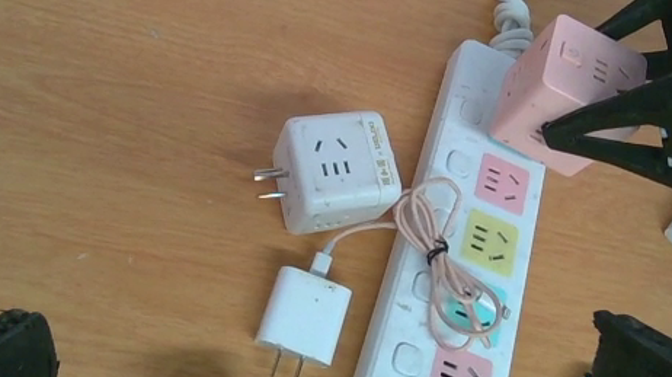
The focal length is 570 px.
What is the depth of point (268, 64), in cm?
39.5
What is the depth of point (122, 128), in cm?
35.1
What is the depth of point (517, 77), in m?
0.34
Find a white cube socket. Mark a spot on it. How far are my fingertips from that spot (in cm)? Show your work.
Where the fingertips would meet: at (317, 346), depth ≈ 9.5 cm
White cube socket: at (336, 176), depth ≈ 30.8 cm
Ahead = object depth − fingertip depth = 30.8 − 9.5 = 21.3 cm
Right of the fingertips ≈ 1.2 cm
Down from the fingertips ≈ -1.6 cm
Total distance = √(ahead² + right² + down²) = √(21.3² + 1.2² + (-1.6)²) = 21.4 cm
